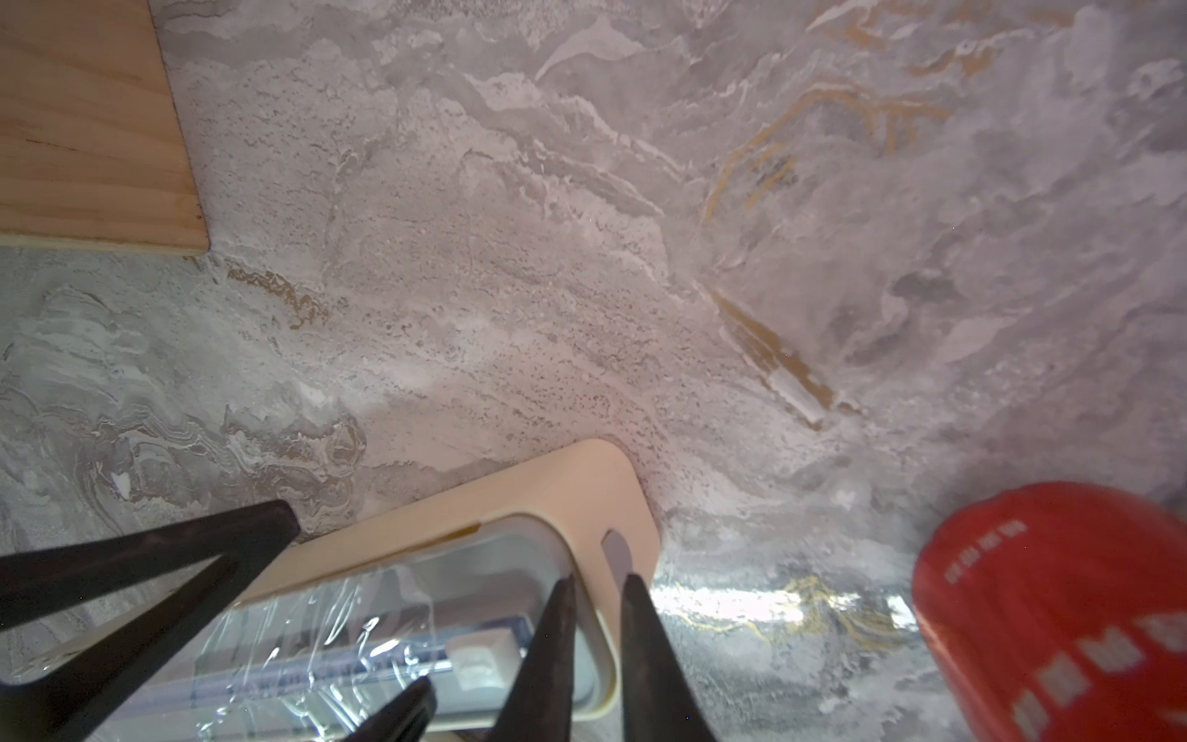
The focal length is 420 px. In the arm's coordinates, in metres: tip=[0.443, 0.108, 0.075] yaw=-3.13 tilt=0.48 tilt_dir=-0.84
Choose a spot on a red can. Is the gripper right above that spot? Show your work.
Red can: pixel (1048, 591)
Going straight down, the gripper lands at: (614, 567)
Error right in the image ≈ 0.089 m
Error up in the image ≈ 0.011 m (measured in the arm's xy plane; from this camera angle, the point appears below the landing spot)
Image right, in the arm's axes = (cos(yaw), sin(yaw)) = (cos(-3.13), sin(-3.13)) = (-1.000, -0.012)
Image up, in the arm's axes = (-sin(yaw), cos(yaw)) = (0.012, -1.000)
Move = error right * image right + error up * image up = 0.089 * (-1.000, -0.012) + 0.011 * (0.012, -1.000) = (-0.089, -0.012) m
Goal = tip + move = (0.443, 0.108) + (-0.089, -0.012) = (0.354, 0.096) m
Length of the move = sqrt((-0.089)^2 + (-0.012)^2) = 0.090 m
Lined up (within 0.02 m)? 0.090 >= 0.02, so no
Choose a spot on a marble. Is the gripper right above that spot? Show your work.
Marble: pixel (793, 245)
Going straight down, the gripper lands at: (614, 567)
Error right in the image ≈ 0.043 m
Error up in the image ≈ 0.082 m
Image right, in the arm's axes = (cos(yaw), sin(yaw)) = (cos(-3.13), sin(-3.13)) = (-1.000, -0.012)
Image up, in the arm's axes = (-sin(yaw), cos(yaw)) = (0.012, -1.000)
Move = error right * image right + error up * image up = 0.043 * (-1.000, -0.012) + 0.082 * (0.012, -1.000) = (-0.042, -0.083) m
Goal = tip + move = (0.443, 0.108) + (-0.042, -0.083) = (0.401, 0.025) m
Length of the move = sqrt((-0.042)^2 + (-0.083)^2) = 0.093 m
Lined up (within 0.02 m)? 0.093 >= 0.02, so no
